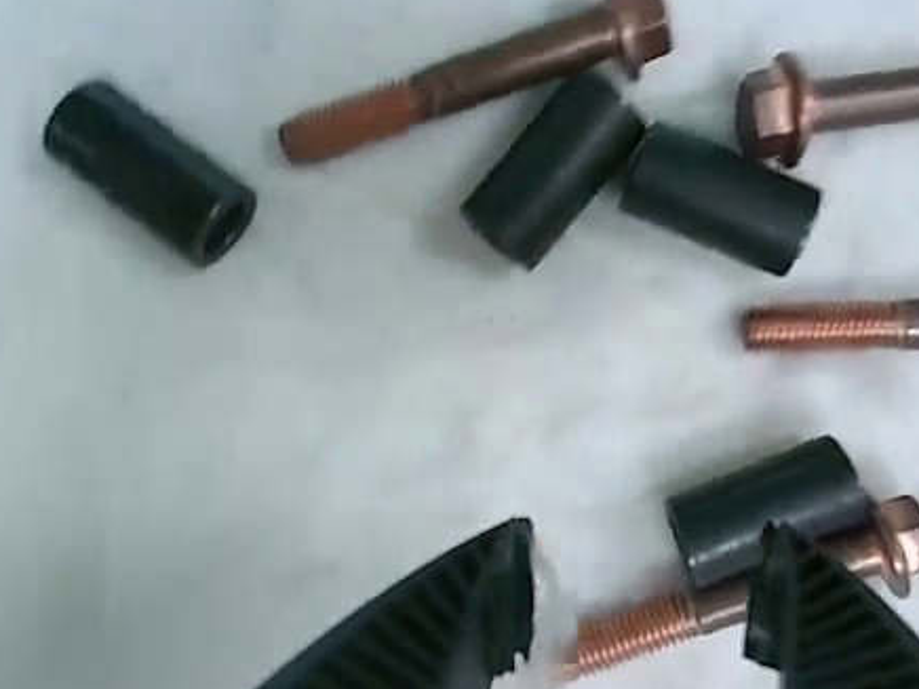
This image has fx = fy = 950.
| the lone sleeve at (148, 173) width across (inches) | 0.6 |
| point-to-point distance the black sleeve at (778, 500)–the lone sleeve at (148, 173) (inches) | 4.8 |
